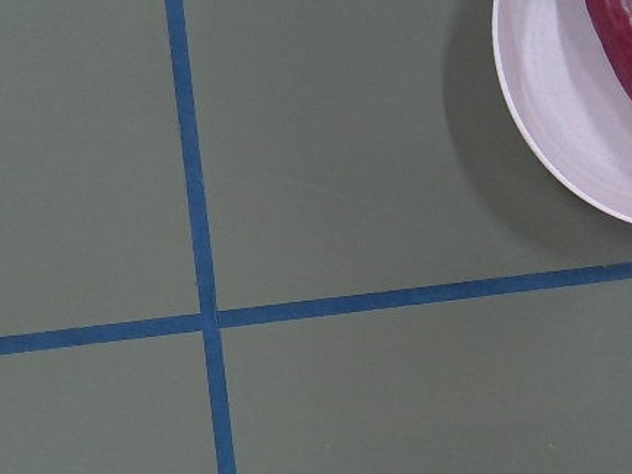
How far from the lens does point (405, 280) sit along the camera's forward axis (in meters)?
0.393

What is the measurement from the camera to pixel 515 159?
397 mm

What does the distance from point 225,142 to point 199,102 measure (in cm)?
2.7

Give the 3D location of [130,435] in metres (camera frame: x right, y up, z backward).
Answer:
(-0.105, -0.112, -0.387)

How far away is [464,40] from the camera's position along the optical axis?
400mm

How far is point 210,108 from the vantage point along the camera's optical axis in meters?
0.395

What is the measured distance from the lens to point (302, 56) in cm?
39.7

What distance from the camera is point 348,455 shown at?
0.389 meters

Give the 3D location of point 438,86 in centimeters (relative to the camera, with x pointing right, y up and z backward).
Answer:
(7.2, 8.8, -39.8)

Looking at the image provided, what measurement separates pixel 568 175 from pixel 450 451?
17.3cm

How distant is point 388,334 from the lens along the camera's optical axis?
39.2cm

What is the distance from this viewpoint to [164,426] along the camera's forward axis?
387mm

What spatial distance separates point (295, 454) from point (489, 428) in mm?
115

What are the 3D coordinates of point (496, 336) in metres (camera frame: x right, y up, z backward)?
(0.107, -0.059, -0.393)

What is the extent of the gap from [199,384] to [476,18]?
0.267 meters

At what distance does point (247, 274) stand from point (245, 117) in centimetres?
9.0

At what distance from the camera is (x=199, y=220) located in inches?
15.44

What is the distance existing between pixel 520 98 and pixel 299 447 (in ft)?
0.774
